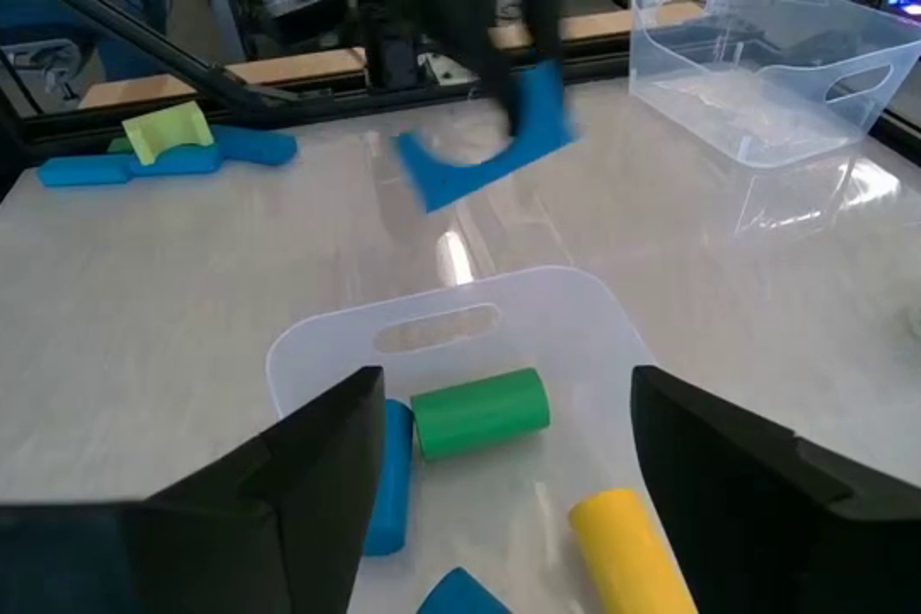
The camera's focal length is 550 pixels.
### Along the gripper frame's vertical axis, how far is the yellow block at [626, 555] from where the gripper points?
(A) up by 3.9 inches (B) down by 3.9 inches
(B)

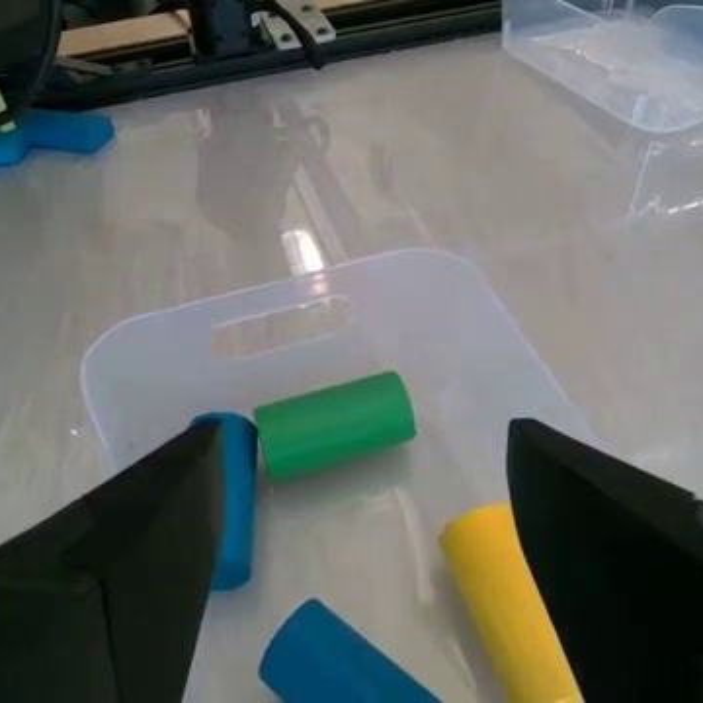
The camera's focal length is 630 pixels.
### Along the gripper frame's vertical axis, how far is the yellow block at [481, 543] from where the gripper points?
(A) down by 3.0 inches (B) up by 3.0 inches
(A)

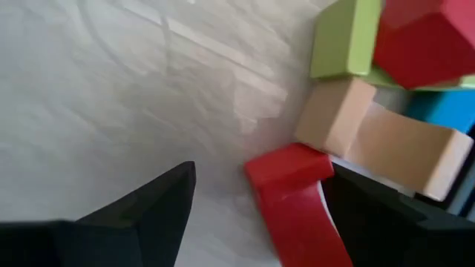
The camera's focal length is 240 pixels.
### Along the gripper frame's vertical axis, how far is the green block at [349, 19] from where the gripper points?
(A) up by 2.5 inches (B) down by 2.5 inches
(A)

